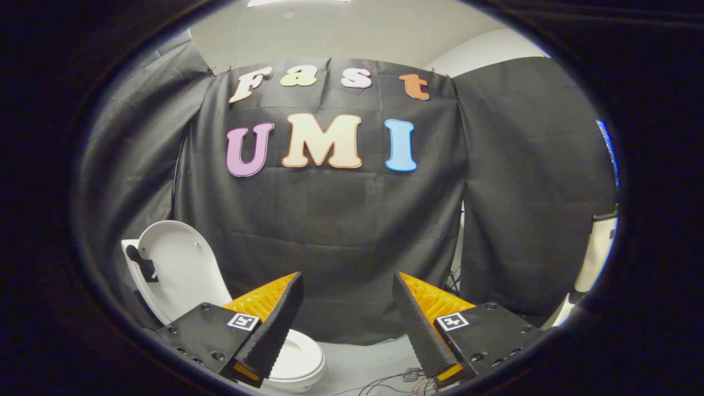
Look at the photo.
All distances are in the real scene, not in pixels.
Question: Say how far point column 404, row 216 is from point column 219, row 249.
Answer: 36.2 inches or so.

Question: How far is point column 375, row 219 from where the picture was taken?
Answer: Approximately 29.7 inches.

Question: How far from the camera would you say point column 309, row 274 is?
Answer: 28.6 inches, roughly.

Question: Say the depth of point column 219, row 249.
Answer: Somewhere near 28.5 inches.

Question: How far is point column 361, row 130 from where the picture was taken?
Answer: That's 30.7 inches.

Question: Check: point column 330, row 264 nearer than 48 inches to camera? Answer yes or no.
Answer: yes

